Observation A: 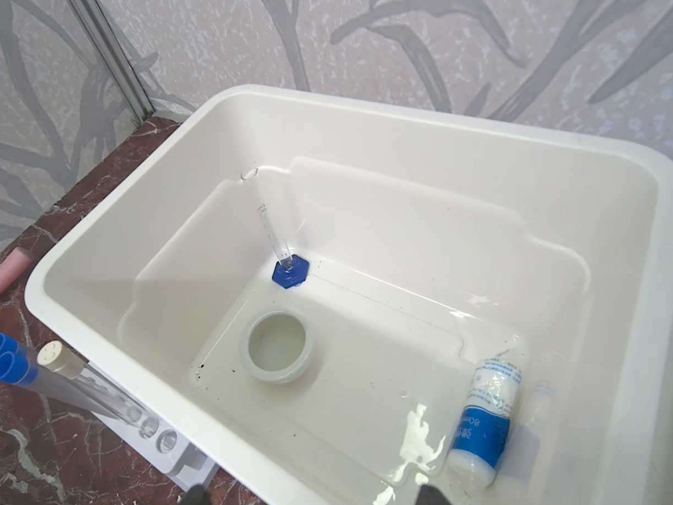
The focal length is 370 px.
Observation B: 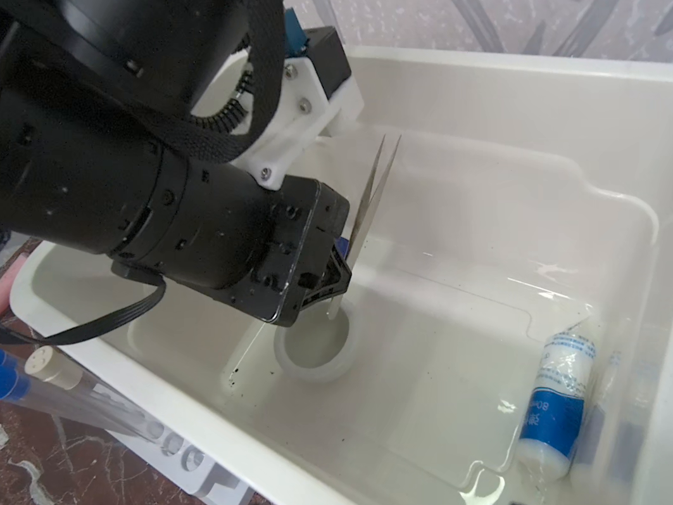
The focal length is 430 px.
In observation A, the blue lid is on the left.
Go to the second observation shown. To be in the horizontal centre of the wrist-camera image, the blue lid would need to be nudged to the right.
